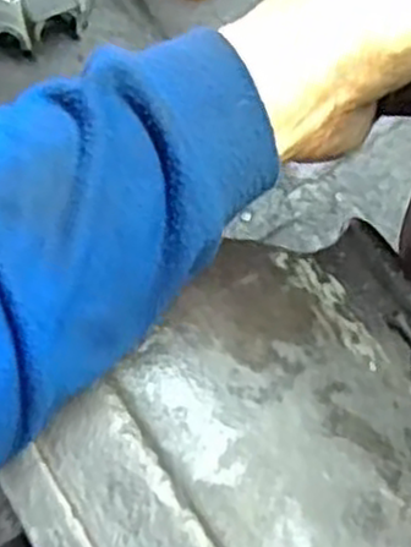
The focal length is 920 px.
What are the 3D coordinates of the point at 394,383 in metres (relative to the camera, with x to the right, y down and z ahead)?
(0.076, 0.043, 0.376)

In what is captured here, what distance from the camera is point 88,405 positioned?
0.31 metres

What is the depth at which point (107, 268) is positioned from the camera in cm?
27.5

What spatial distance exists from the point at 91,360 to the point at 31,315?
36 mm

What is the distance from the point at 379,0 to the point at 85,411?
169mm

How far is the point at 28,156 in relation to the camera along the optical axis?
0.27 m

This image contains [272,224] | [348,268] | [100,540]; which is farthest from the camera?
[272,224]

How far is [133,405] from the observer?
318 millimetres

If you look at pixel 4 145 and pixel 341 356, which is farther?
pixel 341 356

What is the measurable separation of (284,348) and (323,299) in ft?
0.15

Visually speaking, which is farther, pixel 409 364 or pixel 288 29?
pixel 409 364

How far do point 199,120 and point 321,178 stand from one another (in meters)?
0.38

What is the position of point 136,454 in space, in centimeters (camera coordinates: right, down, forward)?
(-2.2, 5.7, 30.9)

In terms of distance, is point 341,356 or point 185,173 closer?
point 185,173

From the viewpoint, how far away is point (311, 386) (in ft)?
1.12

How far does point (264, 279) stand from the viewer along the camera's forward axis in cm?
36.8

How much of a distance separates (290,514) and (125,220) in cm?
11.2

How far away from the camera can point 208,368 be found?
33.2cm

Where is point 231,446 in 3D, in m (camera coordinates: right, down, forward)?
(0.009, 0.057, 0.319)

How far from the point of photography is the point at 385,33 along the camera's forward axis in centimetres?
30.0

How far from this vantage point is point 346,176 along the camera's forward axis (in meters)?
0.65

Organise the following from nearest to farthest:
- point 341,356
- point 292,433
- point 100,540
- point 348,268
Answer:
point 100,540 → point 292,433 → point 341,356 → point 348,268
